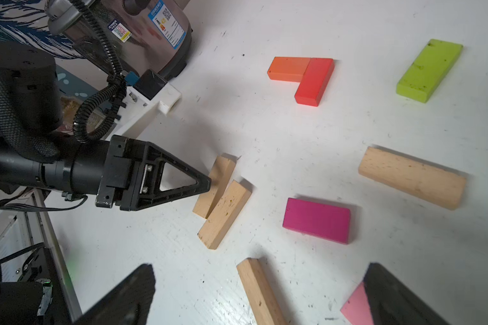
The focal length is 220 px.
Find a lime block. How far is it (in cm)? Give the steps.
Location: (428, 69)
Endpoints: (415, 59), (443, 79)
Size in pixels = sqrt((443 - 415)^2 + (79 - 59)^2) = 34 px
Real size: about 3.2 cm
Distance = focal length * real size / size in pixels = 220 * 3.2 / 34 = 20.7 cm
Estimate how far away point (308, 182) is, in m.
0.238
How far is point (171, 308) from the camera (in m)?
0.248
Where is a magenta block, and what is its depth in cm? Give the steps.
Location: (316, 219)
Endpoints: (284, 213), (350, 227)
Size in pixels = sqrt((350 - 284)^2 + (227 - 213)^2) = 67 px
Real size: about 6.2 cm
Distance = focal length * real size / size in pixels = 220 * 6.2 / 67 = 20.4 cm
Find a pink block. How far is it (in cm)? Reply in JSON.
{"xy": [357, 310], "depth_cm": 16.4}
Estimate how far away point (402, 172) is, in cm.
18.9
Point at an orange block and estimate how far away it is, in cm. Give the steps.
Location: (288, 68)
Endpoints: (287, 81), (290, 57)
Size in pixels = sqrt((290 - 287)^2 + (81 - 57)^2) = 24 px
Real size: about 3.3 cm
Distance = focal length * real size / size in pixels = 220 * 3.3 / 24 = 30.2 cm
